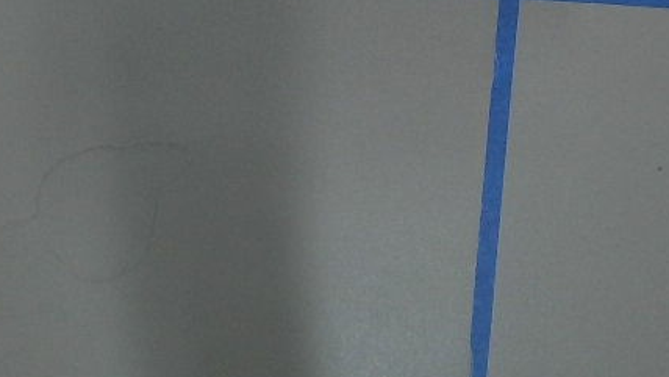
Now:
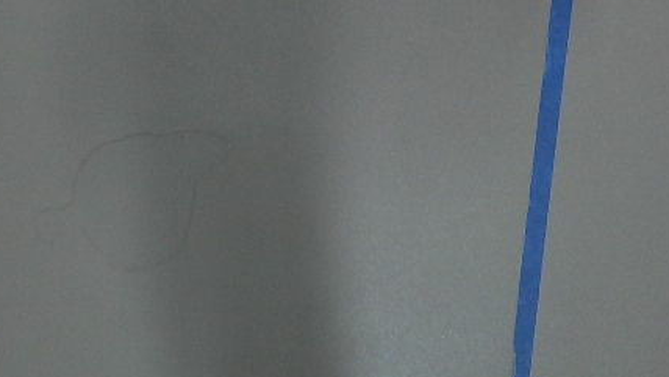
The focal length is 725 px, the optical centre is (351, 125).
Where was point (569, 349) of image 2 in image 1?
[525, 348]
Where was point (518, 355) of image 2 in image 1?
[475, 355]
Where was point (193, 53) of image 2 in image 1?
[153, 67]
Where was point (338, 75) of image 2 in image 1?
[295, 86]
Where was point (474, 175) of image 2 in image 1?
[428, 181]
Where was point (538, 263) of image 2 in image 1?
[492, 264]
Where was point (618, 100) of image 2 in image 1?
[564, 105]
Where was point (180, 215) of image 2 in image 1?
[143, 225]
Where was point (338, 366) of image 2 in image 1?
[301, 370]
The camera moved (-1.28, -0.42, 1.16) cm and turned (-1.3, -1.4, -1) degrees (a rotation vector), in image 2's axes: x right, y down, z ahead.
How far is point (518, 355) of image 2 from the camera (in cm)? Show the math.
In image 1: (475, 355)
Lens distortion: small
Without the rotation = (475, 355) rotated by (1.3, 1.4, 1) degrees = (488, 340)
Shift in x = 488 − 518 = -30 px
Pixels from centre = 488 − 351 = 137 px
Depth = (focal length × move right − pixels from centre × move ahead) ÷ shift = (725 × (-1.28) − 137 × 1.16) ÷ (-30) = (-928 − 158.92) ÷ (-30) = -1086.92 ÷ (-30) = 36.2 cm
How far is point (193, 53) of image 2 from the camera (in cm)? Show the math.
In image 1: (153, 67)
Lens distortion: small
Without the rotation = (153, 67) rotated by (1.3, 1.4, 1) degrees = (173, 48)
Shift in x = 173 − 193 = -20 px
Pixels from centre = 173 − 351 = -178 px
Depth = (focal length × move right − pixels from centre × move ahead) ÷ shift = (725 × (-1.28) − (-178) × 1.16) ÷ (-20) = (-928 − (-206.48)) ÷ (-20) = -721.52 ÷ (-20) = 36.1 cm
